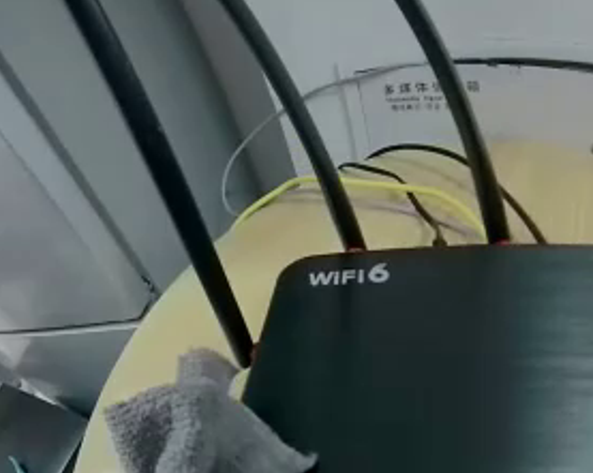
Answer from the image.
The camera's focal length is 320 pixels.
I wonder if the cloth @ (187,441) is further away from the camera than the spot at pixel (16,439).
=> nope
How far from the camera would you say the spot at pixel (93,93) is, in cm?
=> About 29.3 cm from the camera.
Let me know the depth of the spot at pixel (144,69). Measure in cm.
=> Its depth is about 40.6 cm.
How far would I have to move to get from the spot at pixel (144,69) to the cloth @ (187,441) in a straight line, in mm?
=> Straight line: 463 mm.
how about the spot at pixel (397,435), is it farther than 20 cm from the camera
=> nope
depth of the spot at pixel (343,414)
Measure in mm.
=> I'd say 110 mm.
